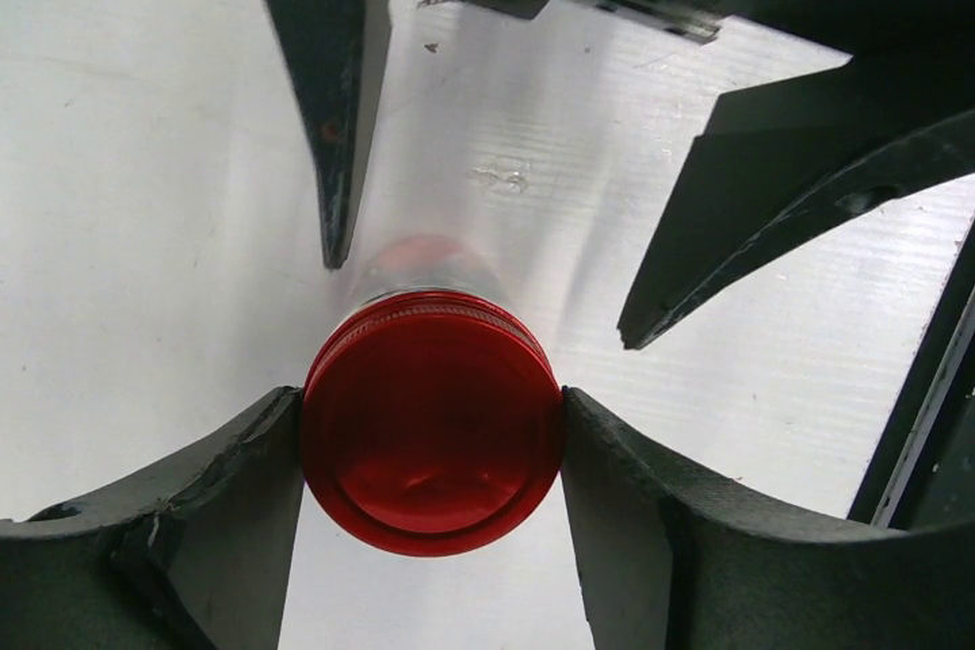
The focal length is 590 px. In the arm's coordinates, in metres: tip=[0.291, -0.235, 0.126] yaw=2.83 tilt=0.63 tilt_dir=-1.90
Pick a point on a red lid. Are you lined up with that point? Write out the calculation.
Red lid: pixel (431, 412)
Where the gripper would land if lowered straight down: (435, 403)
Offset right in the image ~ 0.000 m
Offset up in the image ~ 0.004 m
Image right, in the arm's axes = (cos(yaw), sin(yaw)) = (cos(2.83), sin(2.83)) = (-0.952, 0.307)
Image up, in the arm's axes = (-sin(yaw), cos(yaw)) = (-0.307, -0.952)
Move = offset right * image right + offset up * image up = 0.000 * (-0.952, 0.307) + 0.004 * (-0.307, -0.952) = (-0.001, -0.004) m
Target = tip + move = (0.291, -0.235) + (-0.001, -0.004) = (0.290, -0.239) m
Length of the move = sqrt((-0.001)**2 + (-0.004)**2) = 0.004 m
Lined up (within 0.02 m)? 0.004 < 0.02, so yes
